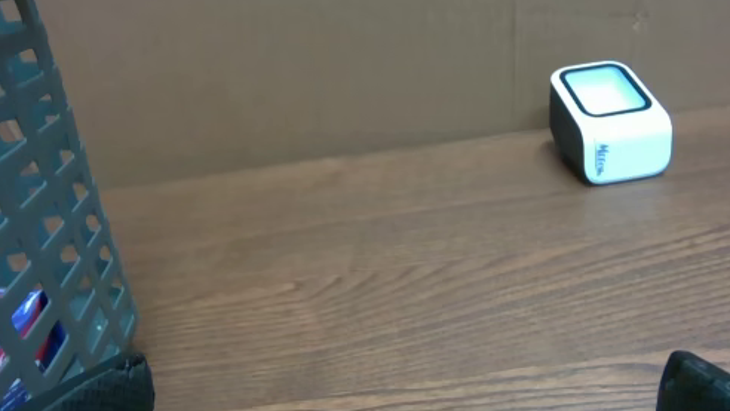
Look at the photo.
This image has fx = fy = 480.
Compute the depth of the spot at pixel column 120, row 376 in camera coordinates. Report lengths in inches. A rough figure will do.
Roughly 3 in from the viewpoint.
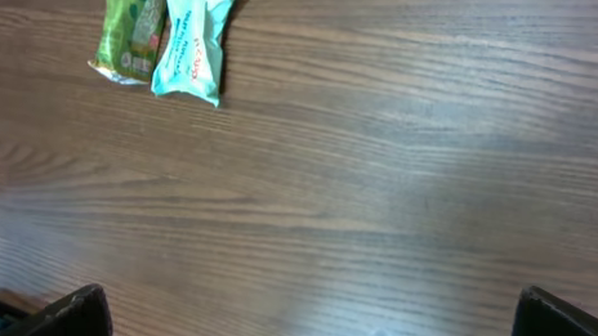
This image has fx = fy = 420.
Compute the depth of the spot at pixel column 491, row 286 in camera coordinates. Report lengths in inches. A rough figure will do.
Roughly 13 in from the viewpoint.
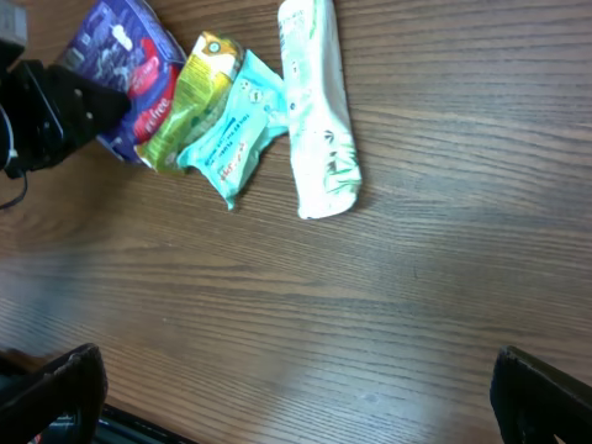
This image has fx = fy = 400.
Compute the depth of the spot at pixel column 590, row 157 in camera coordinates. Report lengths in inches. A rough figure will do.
Roughly 12 in from the viewpoint.
